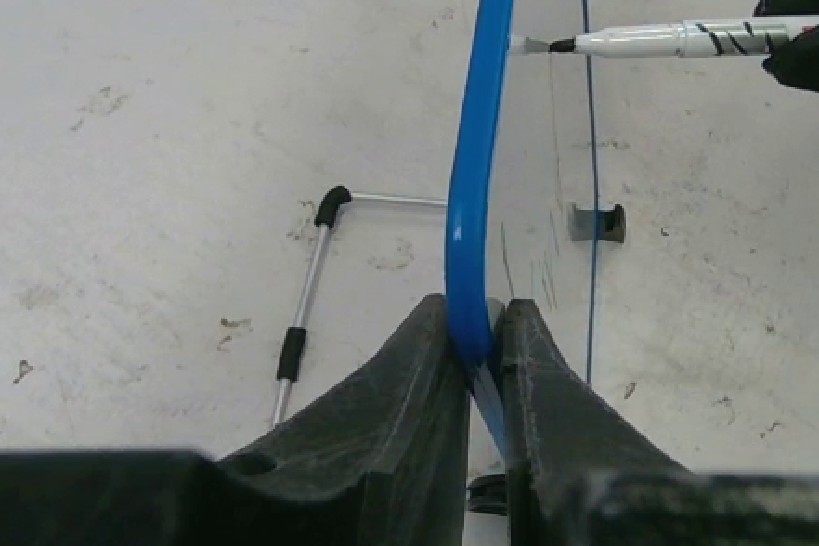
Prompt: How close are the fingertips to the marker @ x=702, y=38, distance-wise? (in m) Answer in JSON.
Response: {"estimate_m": 0.104}

